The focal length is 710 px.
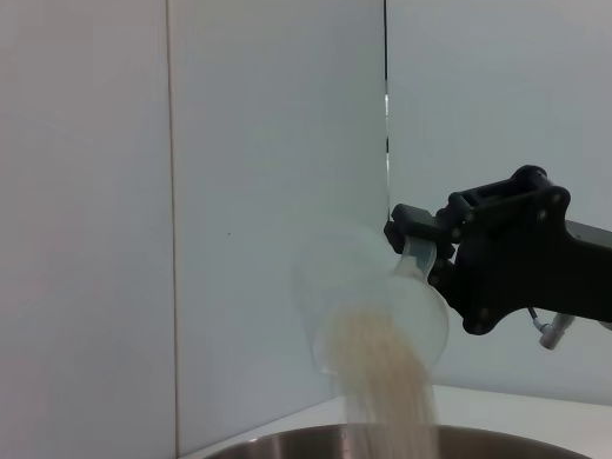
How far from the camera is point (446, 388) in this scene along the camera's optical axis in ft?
3.04

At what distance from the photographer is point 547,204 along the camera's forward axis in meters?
0.36

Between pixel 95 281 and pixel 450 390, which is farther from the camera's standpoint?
pixel 450 390

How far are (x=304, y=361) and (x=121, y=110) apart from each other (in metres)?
0.37

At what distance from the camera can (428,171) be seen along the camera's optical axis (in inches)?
37.85

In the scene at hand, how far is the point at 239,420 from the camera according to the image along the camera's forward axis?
0.74 m

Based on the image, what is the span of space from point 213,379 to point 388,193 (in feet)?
1.34

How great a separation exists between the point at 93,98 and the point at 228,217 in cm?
19.1

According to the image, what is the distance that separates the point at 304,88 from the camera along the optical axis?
84.4 centimetres

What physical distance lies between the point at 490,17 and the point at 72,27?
539mm

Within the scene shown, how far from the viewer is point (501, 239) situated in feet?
1.24

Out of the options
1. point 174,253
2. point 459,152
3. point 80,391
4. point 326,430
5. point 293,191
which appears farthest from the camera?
point 459,152

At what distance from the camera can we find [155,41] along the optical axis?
0.66 meters

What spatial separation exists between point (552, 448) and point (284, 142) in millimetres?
501

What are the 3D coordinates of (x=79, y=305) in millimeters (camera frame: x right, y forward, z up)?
(-183, 584, -62)

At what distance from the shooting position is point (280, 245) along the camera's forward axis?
800 mm

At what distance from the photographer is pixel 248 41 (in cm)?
76.3

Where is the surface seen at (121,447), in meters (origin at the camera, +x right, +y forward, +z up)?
(-0.157, 0.615, -0.187)

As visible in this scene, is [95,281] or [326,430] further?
[95,281]

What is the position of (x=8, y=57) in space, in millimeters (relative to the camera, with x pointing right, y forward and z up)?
(-219, 538, 128)

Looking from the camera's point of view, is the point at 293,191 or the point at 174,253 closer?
the point at 174,253

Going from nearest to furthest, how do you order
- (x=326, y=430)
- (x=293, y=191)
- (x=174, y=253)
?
(x=326, y=430) < (x=174, y=253) < (x=293, y=191)

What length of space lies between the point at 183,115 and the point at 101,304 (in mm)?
196
